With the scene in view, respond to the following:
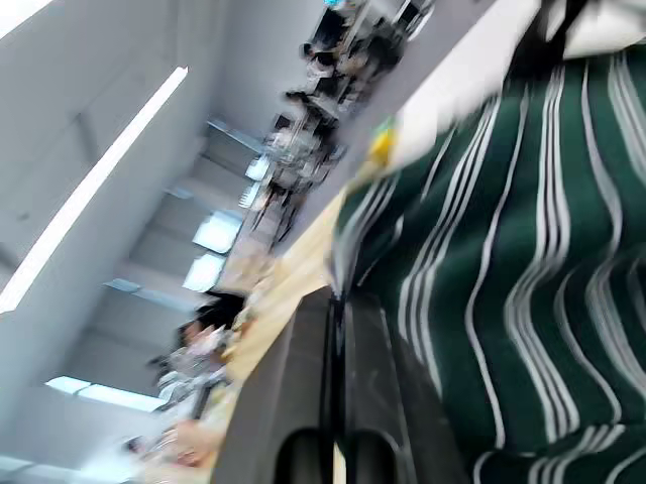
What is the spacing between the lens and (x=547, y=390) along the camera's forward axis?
0.447 ft

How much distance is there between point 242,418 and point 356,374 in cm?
2.3

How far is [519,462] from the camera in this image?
134 millimetres

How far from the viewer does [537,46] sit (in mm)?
245

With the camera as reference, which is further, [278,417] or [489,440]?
[489,440]

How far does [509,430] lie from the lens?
13.6cm

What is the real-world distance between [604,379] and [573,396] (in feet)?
0.051

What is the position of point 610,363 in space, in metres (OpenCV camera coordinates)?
(0.125, 0.046, 0.135)

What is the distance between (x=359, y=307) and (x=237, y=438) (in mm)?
39

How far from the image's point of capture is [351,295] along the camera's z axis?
0.083 metres

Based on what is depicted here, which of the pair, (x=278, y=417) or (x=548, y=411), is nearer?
(x=278, y=417)

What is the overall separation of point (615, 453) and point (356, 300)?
14.0cm

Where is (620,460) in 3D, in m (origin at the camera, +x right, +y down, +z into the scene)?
(0.122, 0.083, 0.124)

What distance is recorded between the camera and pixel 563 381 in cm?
13.6

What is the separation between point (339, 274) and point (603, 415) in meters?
0.135

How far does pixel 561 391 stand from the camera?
13.5 centimetres

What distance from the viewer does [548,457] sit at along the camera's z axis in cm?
13.1

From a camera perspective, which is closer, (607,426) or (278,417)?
(278,417)

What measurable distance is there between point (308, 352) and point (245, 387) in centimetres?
1.4

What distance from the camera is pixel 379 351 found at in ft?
0.214

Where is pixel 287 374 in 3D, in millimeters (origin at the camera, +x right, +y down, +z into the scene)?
(-8, 23, 61)
